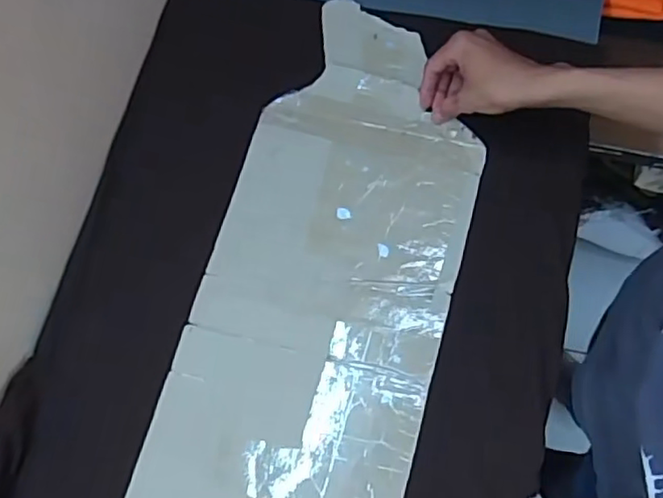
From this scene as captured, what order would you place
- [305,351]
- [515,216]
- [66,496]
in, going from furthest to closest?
[515,216] > [66,496] > [305,351]

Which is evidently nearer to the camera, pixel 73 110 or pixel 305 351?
pixel 305 351

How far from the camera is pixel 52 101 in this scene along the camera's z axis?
0.789 metres

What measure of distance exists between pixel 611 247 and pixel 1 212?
1.239m

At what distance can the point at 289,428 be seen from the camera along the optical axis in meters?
0.622

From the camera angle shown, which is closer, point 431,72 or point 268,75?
point 431,72

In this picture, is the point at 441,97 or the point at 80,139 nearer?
the point at 441,97

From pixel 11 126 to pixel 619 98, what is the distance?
0.657 m

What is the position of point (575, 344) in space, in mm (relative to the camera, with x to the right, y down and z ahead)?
(592, 231, 1462)

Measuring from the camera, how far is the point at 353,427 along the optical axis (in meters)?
0.608

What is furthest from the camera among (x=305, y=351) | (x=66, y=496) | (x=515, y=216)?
(x=515, y=216)

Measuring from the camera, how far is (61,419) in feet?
2.489

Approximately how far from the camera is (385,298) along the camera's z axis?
638 millimetres

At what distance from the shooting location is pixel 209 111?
2.599 feet

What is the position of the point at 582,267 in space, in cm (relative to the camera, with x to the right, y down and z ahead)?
(61.3, 4.5, 146.8)

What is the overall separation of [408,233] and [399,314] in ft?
0.282

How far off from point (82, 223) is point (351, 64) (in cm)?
37.7

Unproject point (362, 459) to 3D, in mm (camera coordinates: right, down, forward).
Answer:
(32, 197, 598)

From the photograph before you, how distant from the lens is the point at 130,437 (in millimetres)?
777

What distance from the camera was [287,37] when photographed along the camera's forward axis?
0.758 m

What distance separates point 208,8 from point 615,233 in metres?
1.081

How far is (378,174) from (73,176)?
1.223 feet

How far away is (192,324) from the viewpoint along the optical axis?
664mm
